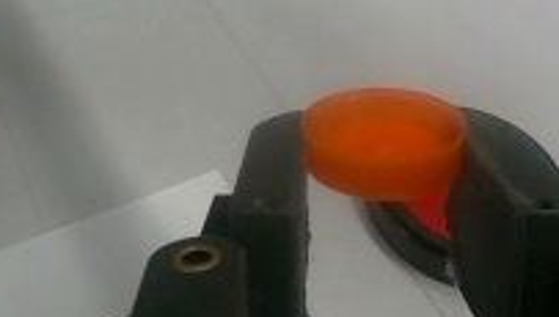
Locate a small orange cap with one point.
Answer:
[384, 136]

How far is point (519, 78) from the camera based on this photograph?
249 mm

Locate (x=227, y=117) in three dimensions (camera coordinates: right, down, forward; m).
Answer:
(-0.018, -0.015, 0.219)

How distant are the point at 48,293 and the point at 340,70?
13.5cm

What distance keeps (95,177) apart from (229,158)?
4.4 centimetres

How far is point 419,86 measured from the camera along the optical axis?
0.240 metres

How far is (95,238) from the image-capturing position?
0.598 feet

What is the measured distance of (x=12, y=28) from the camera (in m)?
0.239

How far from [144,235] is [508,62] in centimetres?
17.1

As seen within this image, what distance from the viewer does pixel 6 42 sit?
23.4 cm

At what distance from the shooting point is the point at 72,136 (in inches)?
8.15

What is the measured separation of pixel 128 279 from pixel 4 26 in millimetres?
126

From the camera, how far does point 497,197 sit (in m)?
0.079

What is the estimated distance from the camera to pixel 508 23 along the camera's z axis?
0.275 meters

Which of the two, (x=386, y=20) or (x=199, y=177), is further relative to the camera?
(x=386, y=20)

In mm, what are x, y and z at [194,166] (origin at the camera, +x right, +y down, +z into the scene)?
(-28, 3, 203)

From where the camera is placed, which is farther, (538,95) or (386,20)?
(386,20)

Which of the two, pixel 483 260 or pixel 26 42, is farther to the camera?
pixel 26 42
